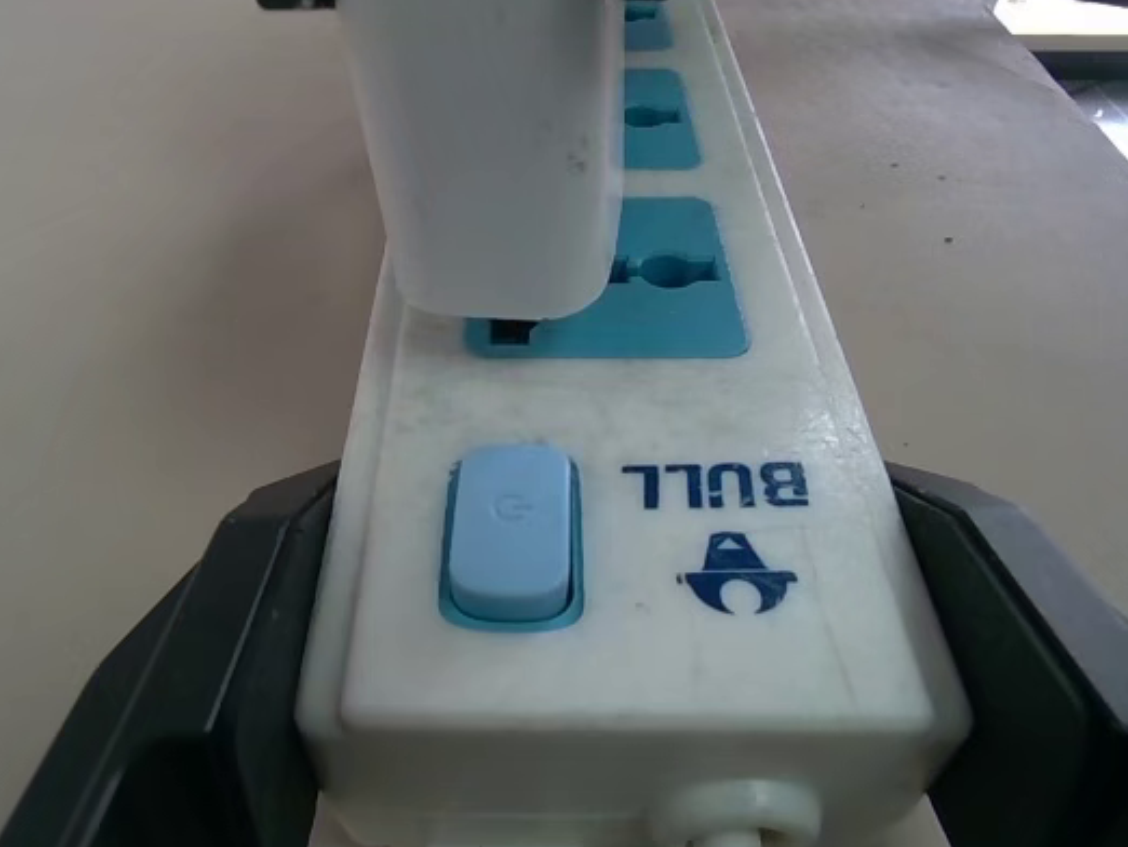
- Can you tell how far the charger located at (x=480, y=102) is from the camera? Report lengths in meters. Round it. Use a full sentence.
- The distance from the camera to the charger located at (x=480, y=102) is 0.07 m.
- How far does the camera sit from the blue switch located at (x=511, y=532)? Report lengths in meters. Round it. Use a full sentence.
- As far as I can tell, the blue switch located at (x=511, y=532) is 0.08 m from the camera.
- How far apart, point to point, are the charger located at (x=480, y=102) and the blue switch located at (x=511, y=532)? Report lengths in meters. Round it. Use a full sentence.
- The straight-line distance between the charger located at (x=480, y=102) and the blue switch located at (x=511, y=532) is 0.04 m.
